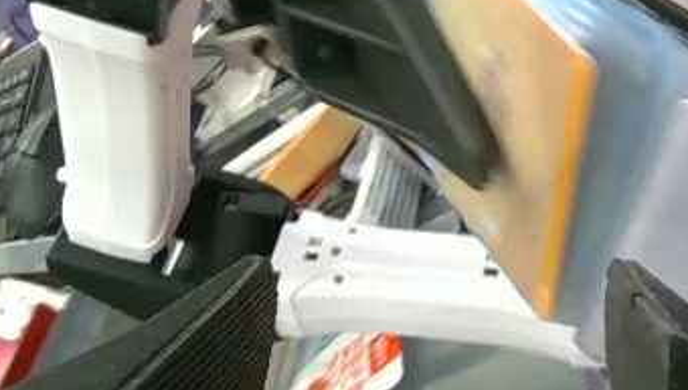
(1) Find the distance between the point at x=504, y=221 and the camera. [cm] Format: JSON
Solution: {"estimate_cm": 19.9}
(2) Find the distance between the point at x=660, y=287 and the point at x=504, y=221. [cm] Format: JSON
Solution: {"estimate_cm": 7.9}
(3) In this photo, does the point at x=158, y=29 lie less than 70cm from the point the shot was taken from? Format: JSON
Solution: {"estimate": true}
